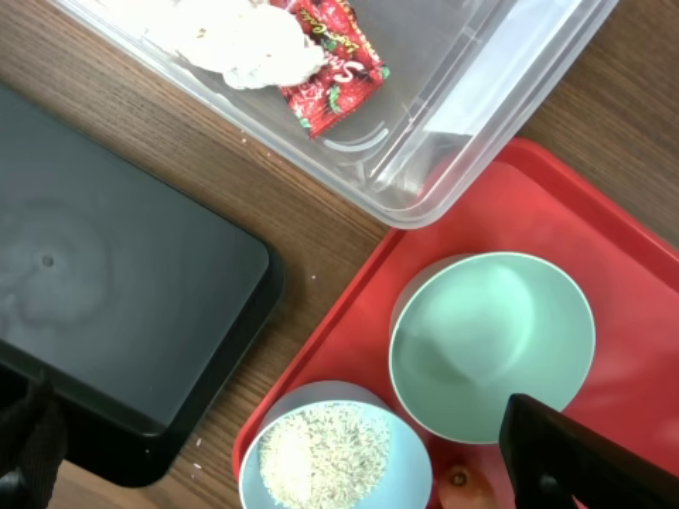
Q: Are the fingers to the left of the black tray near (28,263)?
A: No
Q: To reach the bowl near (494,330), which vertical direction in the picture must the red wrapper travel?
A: Down
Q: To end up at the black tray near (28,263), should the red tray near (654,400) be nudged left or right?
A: Left
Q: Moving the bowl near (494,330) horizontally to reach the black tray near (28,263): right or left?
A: Left
